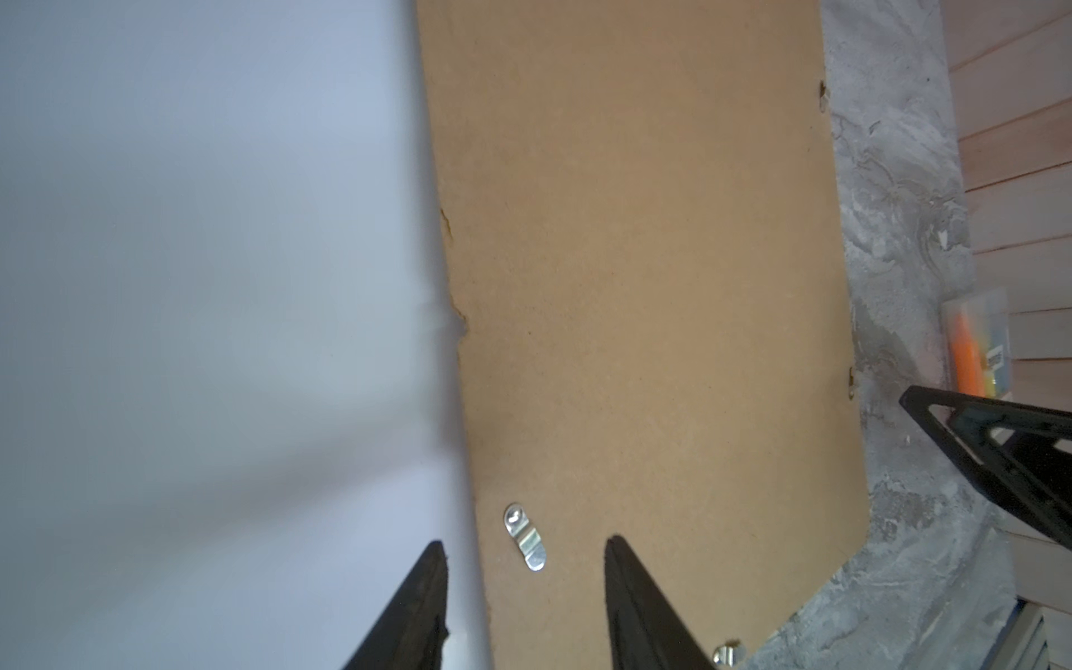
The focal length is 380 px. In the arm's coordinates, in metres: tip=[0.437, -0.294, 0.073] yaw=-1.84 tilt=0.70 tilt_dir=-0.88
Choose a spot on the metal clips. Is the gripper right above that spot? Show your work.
Metal clips: at (525, 537)
Spot straight below the gripper: (456, 498)
Offset right in the picture ≈ 0.025 m
Offset up in the picture ≈ -0.015 m
Picture right, in the arm's axes = (cos(yaw), sin(yaw)) = (cos(-1.84), sin(-1.84)) = (-0.266, -0.964)
Picture up, in the arm's axes = (-sin(yaw), cos(yaw)) = (0.964, -0.266)
Move = offset right × picture right + offset up × picture up = 0.025 × (-0.266, -0.964) + (-0.015) × (0.964, -0.266) = (-0.021, -0.020) m
Target = tip + move = (0.437, -0.294) + (-0.021, -0.020) = (0.416, -0.314) m
Length of the move = √((-0.021)² + (-0.020)²) = 0.029 m
Lined up (within 0.02 m)? 0.029 ≥ 0.02, so no
